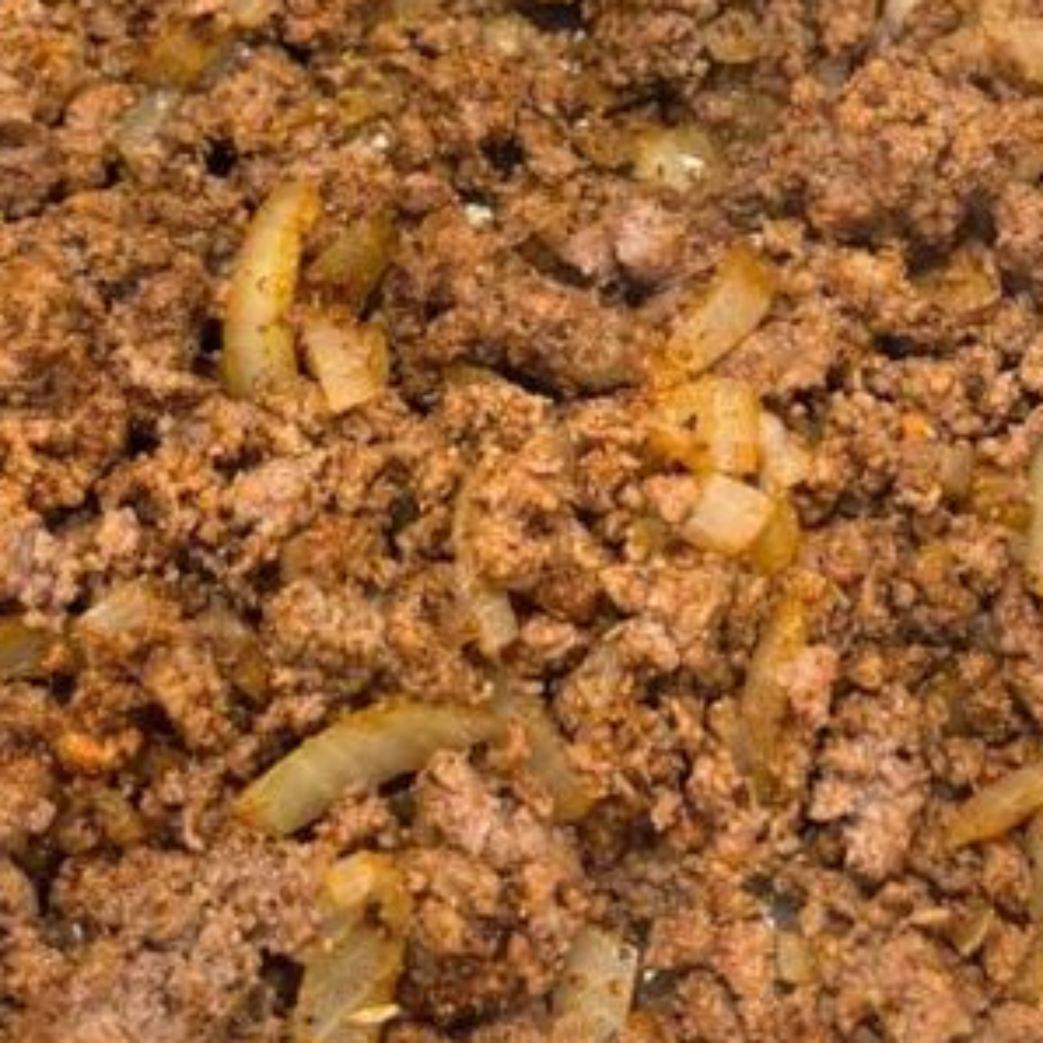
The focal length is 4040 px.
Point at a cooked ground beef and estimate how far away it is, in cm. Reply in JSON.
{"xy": [603, 638], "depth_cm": 39.9}
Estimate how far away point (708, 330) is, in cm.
42.2
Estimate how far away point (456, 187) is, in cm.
43.9
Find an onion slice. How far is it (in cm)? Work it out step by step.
Position in the image: (358, 761)
Opposite edges: (236, 813), (477, 708)
Apparent size = √((477 - 236)² + (813 - 708)²) = 263 px
Actual size ≈ 2.5 cm
Distance = focal length × actual size / apparent size = 4040 × 2.5 / 263 = 38.4 cm
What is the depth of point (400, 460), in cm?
41.1
